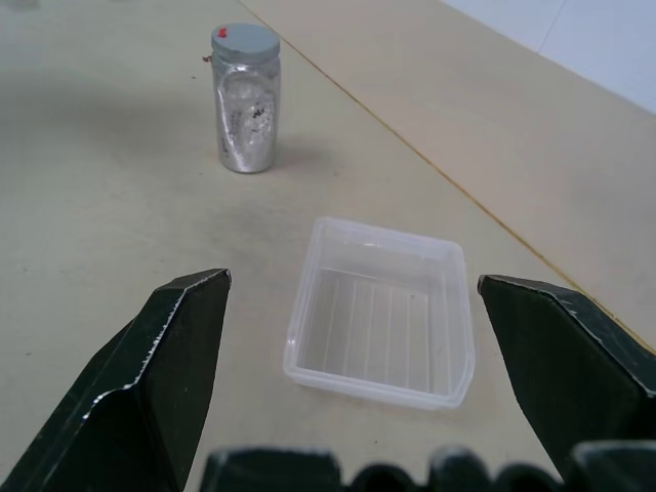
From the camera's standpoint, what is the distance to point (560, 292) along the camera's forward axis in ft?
0.247

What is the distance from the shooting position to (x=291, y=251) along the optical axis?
0.303m

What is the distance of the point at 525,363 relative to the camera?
0.082 m

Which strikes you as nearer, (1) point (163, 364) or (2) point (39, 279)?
(1) point (163, 364)

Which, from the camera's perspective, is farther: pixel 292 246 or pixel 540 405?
pixel 292 246

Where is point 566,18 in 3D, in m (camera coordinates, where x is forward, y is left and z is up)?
(0.593, -0.362, 0.338)

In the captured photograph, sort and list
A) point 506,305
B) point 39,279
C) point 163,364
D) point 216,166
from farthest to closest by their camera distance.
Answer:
point 216,166, point 39,279, point 506,305, point 163,364

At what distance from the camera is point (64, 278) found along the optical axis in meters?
0.259

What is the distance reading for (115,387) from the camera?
57mm

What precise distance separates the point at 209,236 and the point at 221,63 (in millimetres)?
125

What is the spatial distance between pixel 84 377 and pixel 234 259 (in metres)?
0.233

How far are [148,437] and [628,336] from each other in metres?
0.078

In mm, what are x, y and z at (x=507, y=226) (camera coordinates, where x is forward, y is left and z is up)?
(356, -164, 18)

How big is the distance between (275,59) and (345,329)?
0.201 m

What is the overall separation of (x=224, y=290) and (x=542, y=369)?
0.071m

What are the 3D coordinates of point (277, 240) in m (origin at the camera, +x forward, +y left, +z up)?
(0.308, 0.035, 0.004)

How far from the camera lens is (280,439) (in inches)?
8.25

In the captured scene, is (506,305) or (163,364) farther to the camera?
(506,305)

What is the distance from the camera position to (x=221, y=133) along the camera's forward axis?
1.086ft

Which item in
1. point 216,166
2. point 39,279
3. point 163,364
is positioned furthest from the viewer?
point 216,166

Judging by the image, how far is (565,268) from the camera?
1.084 feet

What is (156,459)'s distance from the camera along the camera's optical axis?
6.3cm

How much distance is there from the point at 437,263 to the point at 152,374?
0.909 ft
